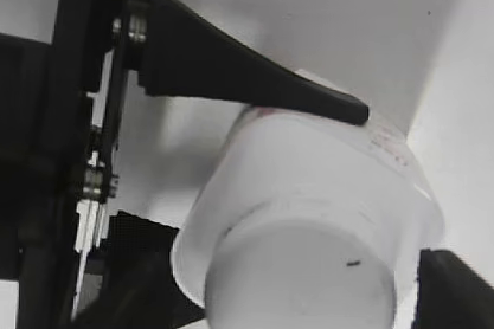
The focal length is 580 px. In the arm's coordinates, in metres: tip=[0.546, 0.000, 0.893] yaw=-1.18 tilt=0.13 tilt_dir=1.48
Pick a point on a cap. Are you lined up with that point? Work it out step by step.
Cap: at (301, 305)
Where the gripper would land: (295, 295)
Error right in the image: about 0.002 m
Error up in the image: about 0.005 m
Image right, in the arm's axes = (cos(yaw), sin(yaw)) = (cos(-1.18), sin(-1.18)) = (0.381, -0.925)
Image up, in the arm's axes = (-sin(yaw), cos(yaw)) = (0.925, 0.381)
Move = error right * image right + error up * image up = 0.002 * (0.381, -0.925) + 0.005 * (0.925, 0.381) = (0.005, 0.000) m
New position = tip + move = (0.546, 0.000) + (0.005, 0.000) = (0.551, 0.000) m
Distance to move = sqrt(0.005^2 + 0.000^2) = 0.005 m
Lined up (within 0.02 m)? 0.005 < 0.02, so yes
